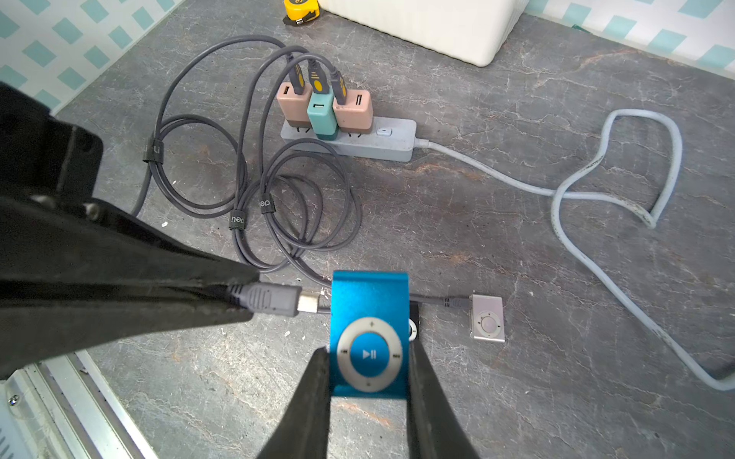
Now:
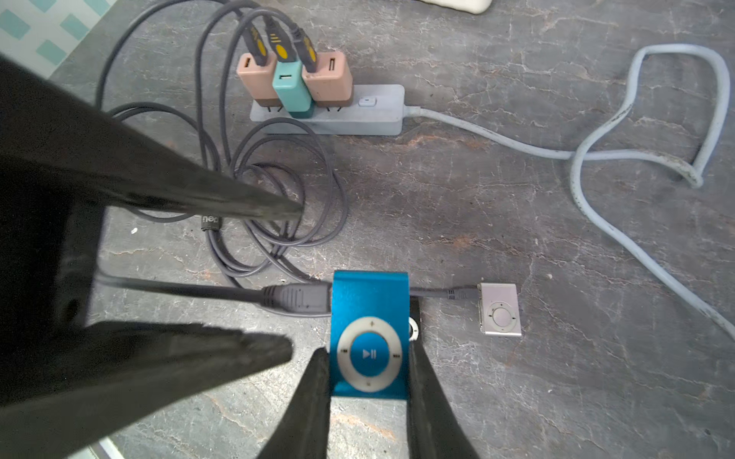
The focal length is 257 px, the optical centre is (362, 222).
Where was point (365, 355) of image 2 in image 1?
moved
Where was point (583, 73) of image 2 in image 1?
[566, 125]
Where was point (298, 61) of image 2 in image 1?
[330, 94]
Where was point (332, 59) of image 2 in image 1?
[359, 95]
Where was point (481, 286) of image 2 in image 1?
[473, 297]
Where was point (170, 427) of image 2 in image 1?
[185, 404]
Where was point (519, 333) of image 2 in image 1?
[503, 339]
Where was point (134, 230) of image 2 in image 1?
[165, 223]
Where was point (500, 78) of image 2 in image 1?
[497, 122]
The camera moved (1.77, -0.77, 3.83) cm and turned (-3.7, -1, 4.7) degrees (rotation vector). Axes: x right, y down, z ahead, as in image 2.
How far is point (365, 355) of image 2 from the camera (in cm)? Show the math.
Match in image 1: it moved, so can't triangulate
Depth ≈ 8.8 cm
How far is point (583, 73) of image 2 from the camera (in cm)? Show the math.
Match in image 1: (566, 125)
Lens distortion: small, but non-square pixels can throw off triangulation
Depth ≈ 27.1 cm
